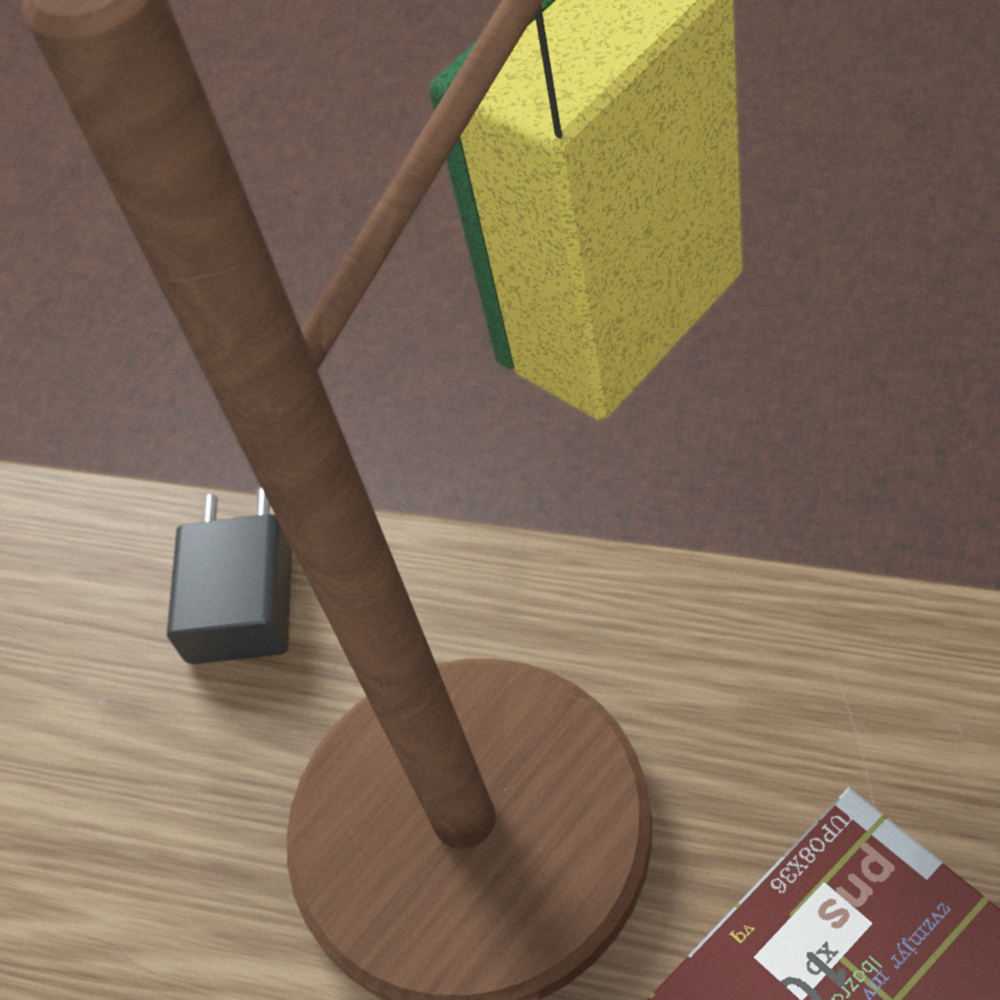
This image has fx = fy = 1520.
Would you mind estimating how wide the plug at (x=230, y=587) is? Answer in a sentence.
=> Width-wise, the plug at (x=230, y=587) comes in at 4 cm.
